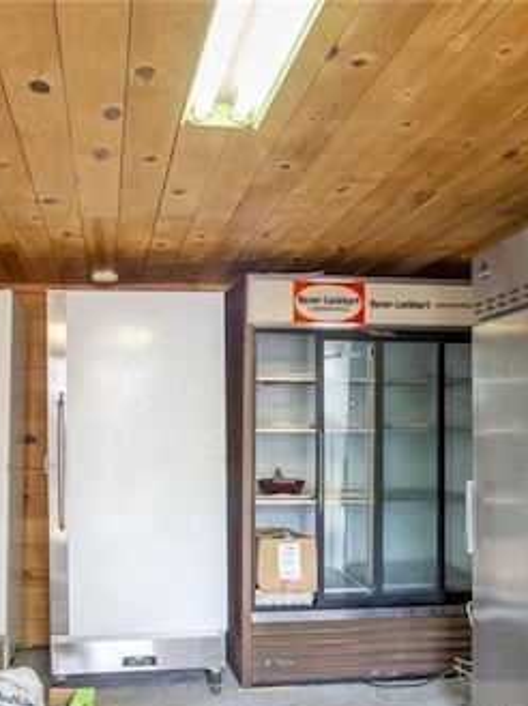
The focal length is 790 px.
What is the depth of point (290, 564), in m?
3.684
